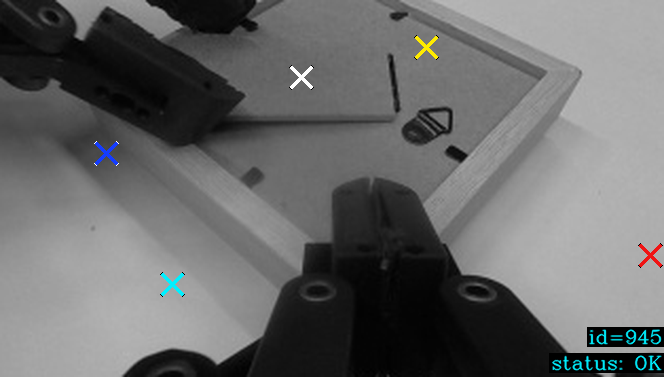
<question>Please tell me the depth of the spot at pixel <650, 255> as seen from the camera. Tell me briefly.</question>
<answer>Close to 0.149 m.</answer>
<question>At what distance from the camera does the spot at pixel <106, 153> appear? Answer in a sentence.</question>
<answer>The camera is 0.171 m from the spot at pixel <106, 153>.</answer>
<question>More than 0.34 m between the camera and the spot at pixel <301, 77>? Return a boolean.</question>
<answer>false</answer>
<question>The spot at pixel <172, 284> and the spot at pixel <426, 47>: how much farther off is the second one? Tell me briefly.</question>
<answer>0.030 m, approximately.</answer>
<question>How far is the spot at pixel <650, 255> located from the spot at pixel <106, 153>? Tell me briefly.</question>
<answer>About 0.192 m, straight-line.</answer>
